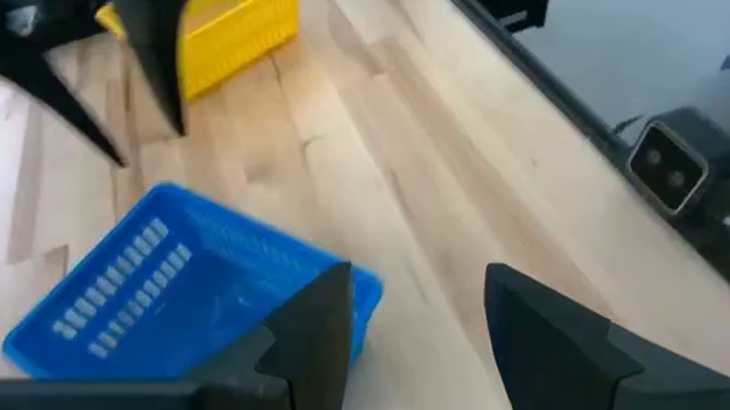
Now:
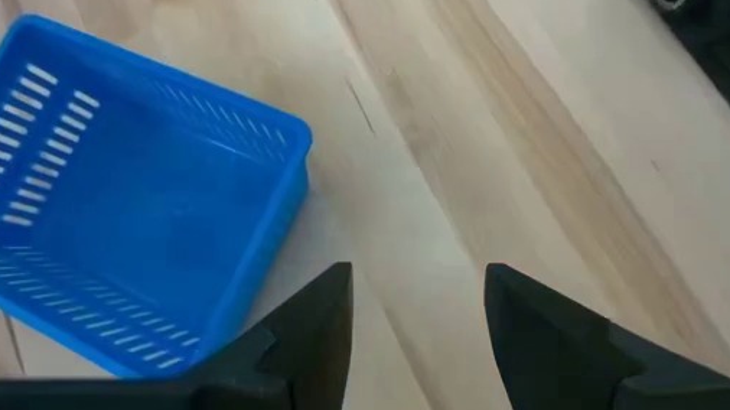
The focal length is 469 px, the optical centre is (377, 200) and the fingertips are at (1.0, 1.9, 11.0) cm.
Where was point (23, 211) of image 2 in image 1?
[106, 342]
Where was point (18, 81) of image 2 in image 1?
[142, 230]
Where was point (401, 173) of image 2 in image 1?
[451, 338]
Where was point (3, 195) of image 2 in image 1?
[97, 326]
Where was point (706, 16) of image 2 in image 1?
[701, 221]
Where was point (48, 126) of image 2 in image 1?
[150, 269]
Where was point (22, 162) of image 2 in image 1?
[120, 298]
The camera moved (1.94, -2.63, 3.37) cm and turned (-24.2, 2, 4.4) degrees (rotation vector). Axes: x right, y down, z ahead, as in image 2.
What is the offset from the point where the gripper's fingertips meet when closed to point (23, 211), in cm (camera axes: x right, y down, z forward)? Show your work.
In image 1: (106, 342)
Lens distortion: small
Without the rotation = (106, 342) rotated by (24.2, -2, -4.4) degrees = (100, 161)
Parallax in x = 100 - 23 = 77 px
Pixels from centre = 100 - 377 = -277 px
Depth = (focal length * move right - pixels from centre * move ahead) / parallax = (469 * 1.94 - (-277) * 3.37) / 77 = (909.86 - (-933.49)) / 77 = 1843.35 / 77 = 23.9 cm
Right of the camera ~ -18.3 cm
Down from the camera ~ 0.6 cm
Offset = (right, down, depth) - fingertips = (-18.3, 0.6, 23.9) - (1.0, 1.9, 11.0) = (-19.3, -1.3, 12.9) cm
Between the fingers? no
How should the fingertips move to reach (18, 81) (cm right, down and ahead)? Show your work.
In image 1: (142, 230)
Lens distortion: small
Without the rotation = (142, 230) rotated by (24.2, -2, -4.4) degrees = (102, 44)
Parallax in x = 102 - 18 = 84 px
Pixels from centre = 102 - 377 = -275 px
Depth = (focal length * move right - pixels from centre * move ahead) / parallax = (469 * 1.94 - (-275) * 3.37) / 84 = (909.86 - (-926.75)) / 84 = 1836.61 / 84 = 21.9 cm
Right of the camera ~ -17.1 cm
Down from the camera ~ -5.6 cm
Offset = (right, down, depth) - fingertips = (-17.1, -5.6, 21.9) - (1.0, 1.9, 11.0) = (-18.1, -7.5, 10.9) cm
Between the fingers? no
